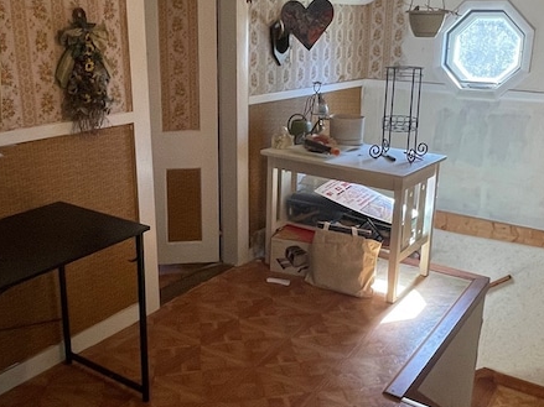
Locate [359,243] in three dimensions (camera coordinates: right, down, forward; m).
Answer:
(0.47, 0.21, 3.18)

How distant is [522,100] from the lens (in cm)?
400

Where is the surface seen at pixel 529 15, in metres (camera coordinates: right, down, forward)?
(1.67, -1.22, 3.87)

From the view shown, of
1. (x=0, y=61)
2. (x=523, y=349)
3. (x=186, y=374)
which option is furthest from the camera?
(x=523, y=349)

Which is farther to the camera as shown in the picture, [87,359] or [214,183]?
[214,183]

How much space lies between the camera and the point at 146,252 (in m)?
2.98

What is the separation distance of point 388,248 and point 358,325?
59 centimetres

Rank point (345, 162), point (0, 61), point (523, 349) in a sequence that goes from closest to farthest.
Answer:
point (0, 61), point (345, 162), point (523, 349)

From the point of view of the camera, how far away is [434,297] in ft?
10.8

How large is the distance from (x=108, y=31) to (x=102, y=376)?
4.83 ft

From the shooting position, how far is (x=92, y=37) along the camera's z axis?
2422 mm

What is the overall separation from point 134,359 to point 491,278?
2.71 metres

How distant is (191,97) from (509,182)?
89.6 inches

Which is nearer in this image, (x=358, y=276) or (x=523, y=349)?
(x=358, y=276)

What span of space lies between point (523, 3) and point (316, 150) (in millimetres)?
1786

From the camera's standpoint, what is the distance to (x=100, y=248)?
2018 mm

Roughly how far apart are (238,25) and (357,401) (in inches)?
80.6

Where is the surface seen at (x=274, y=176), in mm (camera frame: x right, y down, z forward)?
(15, -161, 3524)

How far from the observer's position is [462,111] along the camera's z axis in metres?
4.24

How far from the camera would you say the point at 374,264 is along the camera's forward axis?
3.22m

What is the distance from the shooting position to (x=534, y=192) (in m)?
4.07

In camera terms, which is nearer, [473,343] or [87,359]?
[87,359]

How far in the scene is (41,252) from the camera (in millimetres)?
1965
